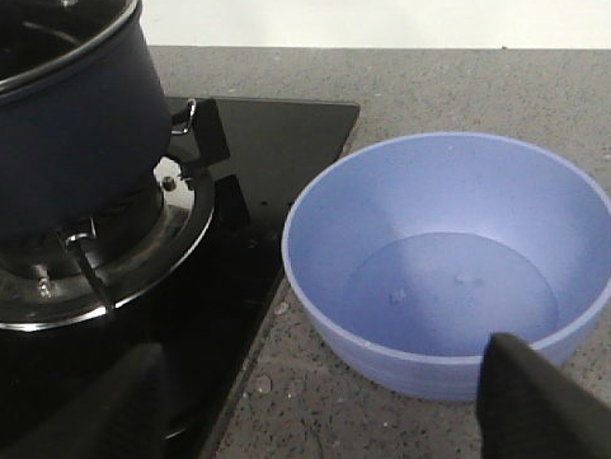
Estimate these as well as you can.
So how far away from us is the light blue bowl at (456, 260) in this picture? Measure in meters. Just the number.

0.341

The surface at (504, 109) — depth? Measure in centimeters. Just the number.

46.1

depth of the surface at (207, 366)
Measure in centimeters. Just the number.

32.8

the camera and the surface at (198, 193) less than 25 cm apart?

no

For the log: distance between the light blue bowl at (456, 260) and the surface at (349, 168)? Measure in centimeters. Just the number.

7.8

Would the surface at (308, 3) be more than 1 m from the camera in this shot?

no

